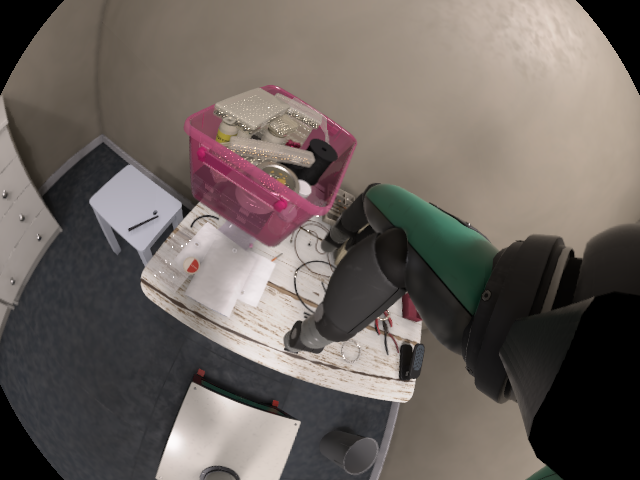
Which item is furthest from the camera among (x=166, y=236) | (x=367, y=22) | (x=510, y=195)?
(x=166, y=236)

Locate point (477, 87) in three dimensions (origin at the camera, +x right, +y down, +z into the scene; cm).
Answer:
(42.5, -41.1, 35.0)

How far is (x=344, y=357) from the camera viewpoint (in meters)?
0.463

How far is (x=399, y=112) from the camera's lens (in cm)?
49.4

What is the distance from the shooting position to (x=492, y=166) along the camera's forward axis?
490 mm

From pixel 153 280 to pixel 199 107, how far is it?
2.253 ft

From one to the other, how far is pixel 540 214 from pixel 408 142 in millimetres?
635

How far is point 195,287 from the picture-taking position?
360 mm

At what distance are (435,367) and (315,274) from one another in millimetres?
1268

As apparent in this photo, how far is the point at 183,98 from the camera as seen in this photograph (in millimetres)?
597

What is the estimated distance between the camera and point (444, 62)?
0.341m

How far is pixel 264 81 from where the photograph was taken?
1.698 ft

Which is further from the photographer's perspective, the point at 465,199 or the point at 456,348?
the point at 465,199

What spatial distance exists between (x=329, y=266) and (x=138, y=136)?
1277mm

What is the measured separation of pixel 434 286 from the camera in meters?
0.069

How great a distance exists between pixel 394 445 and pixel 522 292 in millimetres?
1702

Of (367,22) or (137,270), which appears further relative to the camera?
(137,270)

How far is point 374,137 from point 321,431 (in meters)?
1.470

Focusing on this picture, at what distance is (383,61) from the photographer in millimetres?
398

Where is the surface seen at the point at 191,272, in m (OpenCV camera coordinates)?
(-0.261, 0.066, 0.371)

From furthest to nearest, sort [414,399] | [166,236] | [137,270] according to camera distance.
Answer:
1. [414,399]
2. [166,236]
3. [137,270]

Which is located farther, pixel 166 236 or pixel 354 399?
pixel 354 399

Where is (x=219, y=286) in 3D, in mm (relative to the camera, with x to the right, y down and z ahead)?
(-205, 95, 392)
